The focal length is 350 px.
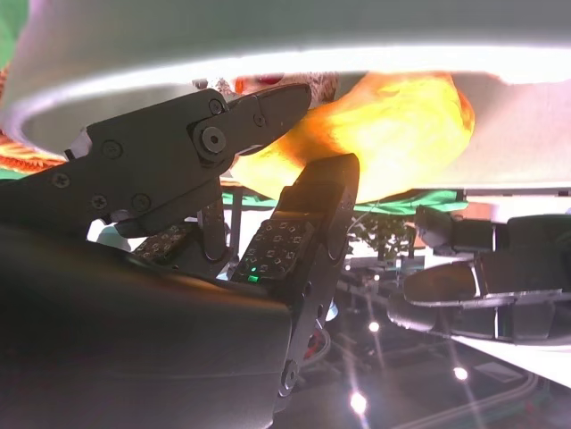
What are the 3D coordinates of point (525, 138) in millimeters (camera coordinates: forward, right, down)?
(152, 105, -33)

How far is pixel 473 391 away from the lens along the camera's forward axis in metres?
3.478

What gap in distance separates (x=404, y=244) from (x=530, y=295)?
14.153 ft

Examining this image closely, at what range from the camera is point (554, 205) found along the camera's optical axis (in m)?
1.536

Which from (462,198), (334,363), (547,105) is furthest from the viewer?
(334,363)

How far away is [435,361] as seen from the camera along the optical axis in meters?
4.184

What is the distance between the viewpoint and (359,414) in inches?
130.31

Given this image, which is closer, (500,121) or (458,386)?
(500,121)

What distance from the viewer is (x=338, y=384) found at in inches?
153.46

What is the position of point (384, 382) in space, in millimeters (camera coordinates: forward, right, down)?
(3815, 1057, 1877)

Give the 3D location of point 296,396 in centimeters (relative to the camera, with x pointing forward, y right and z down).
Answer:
(375.8, 7.7, 199.3)

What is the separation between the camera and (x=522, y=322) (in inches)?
7.64

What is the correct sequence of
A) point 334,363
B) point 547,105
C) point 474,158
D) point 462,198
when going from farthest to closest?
point 334,363, point 462,198, point 474,158, point 547,105

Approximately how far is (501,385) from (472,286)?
168.63 inches

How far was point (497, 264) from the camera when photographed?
7.30 inches

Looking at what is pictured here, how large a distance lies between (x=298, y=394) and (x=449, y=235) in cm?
407.1

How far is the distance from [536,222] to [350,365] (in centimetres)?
457.9

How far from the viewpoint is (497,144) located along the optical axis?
16.3 centimetres

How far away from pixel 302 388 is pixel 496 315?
13.699ft

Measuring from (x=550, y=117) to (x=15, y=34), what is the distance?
310 mm

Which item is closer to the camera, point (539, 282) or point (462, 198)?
point (539, 282)

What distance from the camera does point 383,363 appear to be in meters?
4.298
